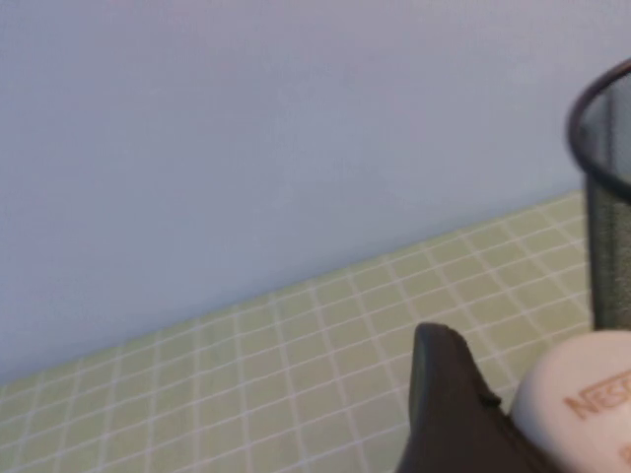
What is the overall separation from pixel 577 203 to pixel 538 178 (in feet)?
0.17

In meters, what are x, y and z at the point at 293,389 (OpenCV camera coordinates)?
(-0.018, 0.143, 0.587)

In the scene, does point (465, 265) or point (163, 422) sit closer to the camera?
point (163, 422)

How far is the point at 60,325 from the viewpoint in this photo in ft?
2.32

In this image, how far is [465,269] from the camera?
66.9cm

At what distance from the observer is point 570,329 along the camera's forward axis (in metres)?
0.55

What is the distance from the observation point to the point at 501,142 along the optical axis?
684 mm

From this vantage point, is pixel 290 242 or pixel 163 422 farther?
pixel 290 242

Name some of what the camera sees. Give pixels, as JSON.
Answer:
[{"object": "squat pinkish-capped bottle", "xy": [583, 399]}]

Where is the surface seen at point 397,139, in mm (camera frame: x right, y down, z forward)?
(95, -117, 660)

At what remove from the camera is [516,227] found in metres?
0.71

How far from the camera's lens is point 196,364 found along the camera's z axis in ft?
2.17

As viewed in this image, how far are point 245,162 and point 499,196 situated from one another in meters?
0.31

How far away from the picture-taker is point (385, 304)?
656mm

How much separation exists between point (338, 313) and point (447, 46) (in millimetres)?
306

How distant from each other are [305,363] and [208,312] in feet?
0.58

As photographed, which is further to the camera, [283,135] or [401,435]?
[283,135]

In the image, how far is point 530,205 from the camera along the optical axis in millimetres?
734
